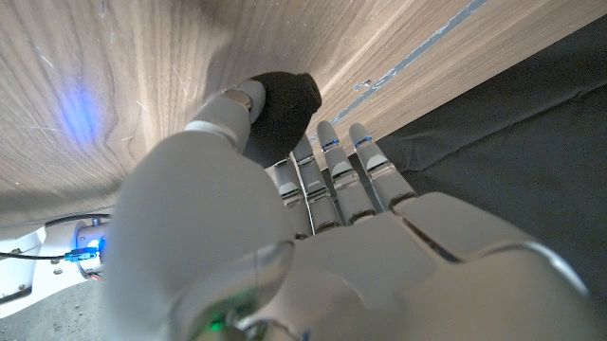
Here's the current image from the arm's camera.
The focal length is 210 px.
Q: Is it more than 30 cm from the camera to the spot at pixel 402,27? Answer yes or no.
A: no
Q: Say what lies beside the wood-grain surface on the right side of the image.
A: Dark fabric
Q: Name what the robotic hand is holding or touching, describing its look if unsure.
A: A small black rounded object
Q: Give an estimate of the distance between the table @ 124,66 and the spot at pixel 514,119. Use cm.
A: 55.0 cm
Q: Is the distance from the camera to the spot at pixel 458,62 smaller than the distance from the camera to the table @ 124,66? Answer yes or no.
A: no
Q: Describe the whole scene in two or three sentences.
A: A light grey robotic hand with jointed fingers reaches over a scratched, wood-grain surface, with a small dark rounded object at its thumb and fingers. Dark fabric lies along the right side. At the lower left are a white device with a glowing blue light and some cables.
